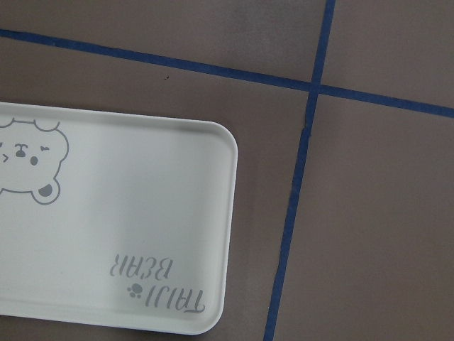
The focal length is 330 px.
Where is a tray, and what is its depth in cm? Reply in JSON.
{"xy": [117, 200], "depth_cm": 35.4}
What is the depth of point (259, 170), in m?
0.354
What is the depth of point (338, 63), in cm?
35.6
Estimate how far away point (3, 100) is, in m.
0.356
